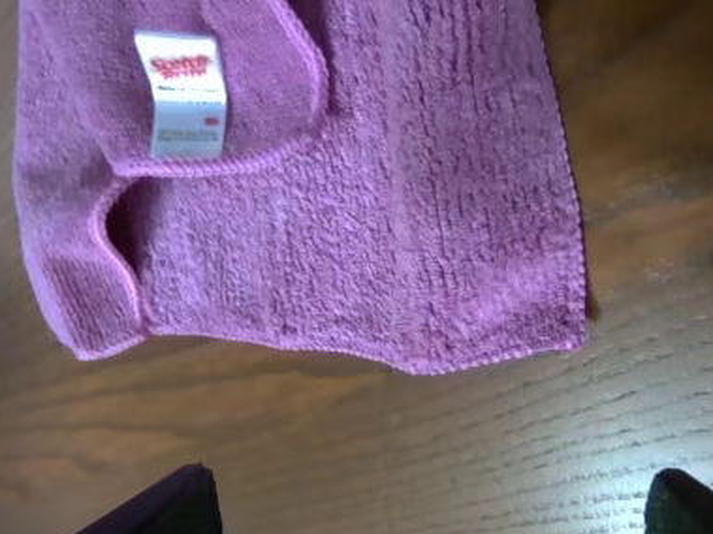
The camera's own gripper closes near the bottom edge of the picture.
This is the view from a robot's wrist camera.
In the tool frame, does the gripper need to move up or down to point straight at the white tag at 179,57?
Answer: up
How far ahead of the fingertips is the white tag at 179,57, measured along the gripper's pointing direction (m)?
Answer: 0.102 metres
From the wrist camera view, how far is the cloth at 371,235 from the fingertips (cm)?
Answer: 9.0 centimetres
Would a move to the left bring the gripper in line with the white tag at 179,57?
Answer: yes
